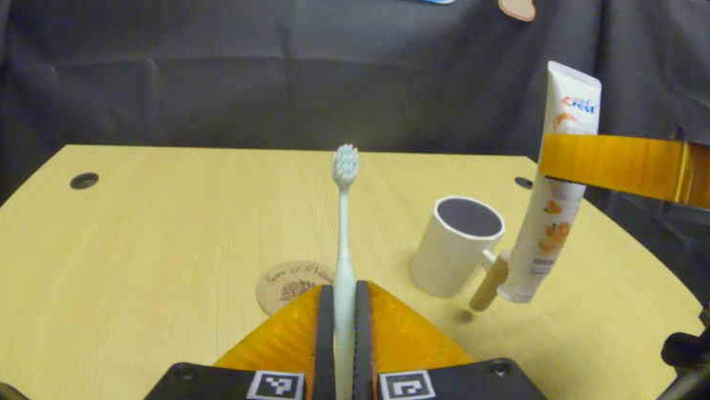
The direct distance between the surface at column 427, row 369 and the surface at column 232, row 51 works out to 743 mm.
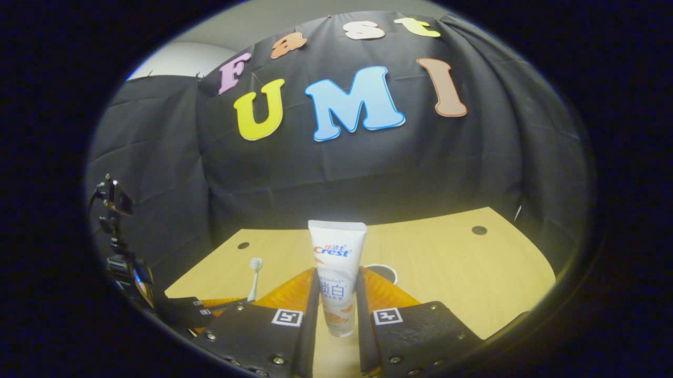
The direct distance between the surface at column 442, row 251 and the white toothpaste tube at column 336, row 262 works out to 374 mm.
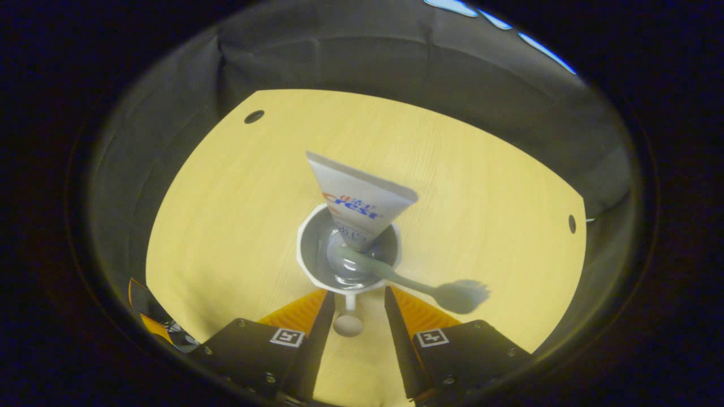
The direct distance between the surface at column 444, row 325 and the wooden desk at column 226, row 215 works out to 320 mm.
